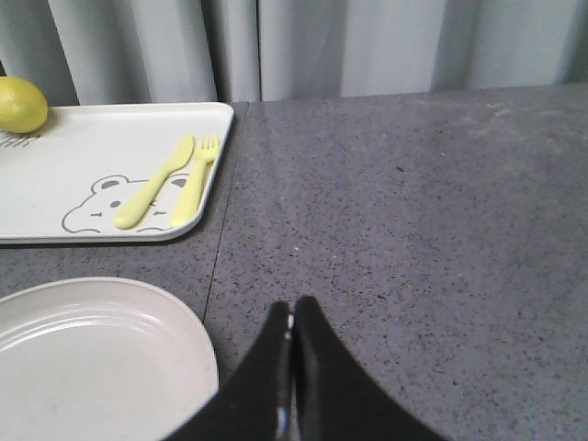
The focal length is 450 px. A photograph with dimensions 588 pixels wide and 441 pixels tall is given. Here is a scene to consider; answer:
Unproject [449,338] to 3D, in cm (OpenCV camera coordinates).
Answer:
(10.1, 8.2, 29.0)

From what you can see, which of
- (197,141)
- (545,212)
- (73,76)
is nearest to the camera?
(545,212)

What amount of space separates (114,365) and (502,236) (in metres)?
0.30

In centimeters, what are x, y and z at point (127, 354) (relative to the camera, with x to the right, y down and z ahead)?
(-10.5, 9.2, 29.1)

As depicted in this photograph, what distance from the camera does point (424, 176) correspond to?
444 millimetres

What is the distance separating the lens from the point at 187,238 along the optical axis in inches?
15.14

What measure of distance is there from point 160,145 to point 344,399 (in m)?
0.48

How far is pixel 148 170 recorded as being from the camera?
0.47m

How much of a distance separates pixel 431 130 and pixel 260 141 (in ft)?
0.65

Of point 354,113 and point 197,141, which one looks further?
point 354,113

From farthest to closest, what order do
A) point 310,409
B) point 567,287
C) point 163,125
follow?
point 163,125, point 567,287, point 310,409

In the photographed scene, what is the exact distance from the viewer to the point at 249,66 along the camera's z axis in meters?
0.59

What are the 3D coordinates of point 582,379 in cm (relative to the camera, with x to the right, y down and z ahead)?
(16.7, 9.8, 26.1)

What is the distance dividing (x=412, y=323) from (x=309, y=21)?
42.1 cm

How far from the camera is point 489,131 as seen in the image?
0.51m

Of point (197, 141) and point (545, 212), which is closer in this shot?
point (545, 212)

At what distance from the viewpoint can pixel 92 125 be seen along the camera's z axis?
568 millimetres

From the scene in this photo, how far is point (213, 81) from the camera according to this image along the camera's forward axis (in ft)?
2.02

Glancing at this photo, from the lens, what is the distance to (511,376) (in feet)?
0.87

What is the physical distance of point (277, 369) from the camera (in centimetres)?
8.0

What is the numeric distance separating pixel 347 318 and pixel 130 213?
0.703 ft

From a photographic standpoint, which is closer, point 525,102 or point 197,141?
point 197,141

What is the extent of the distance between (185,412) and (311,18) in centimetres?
48.6
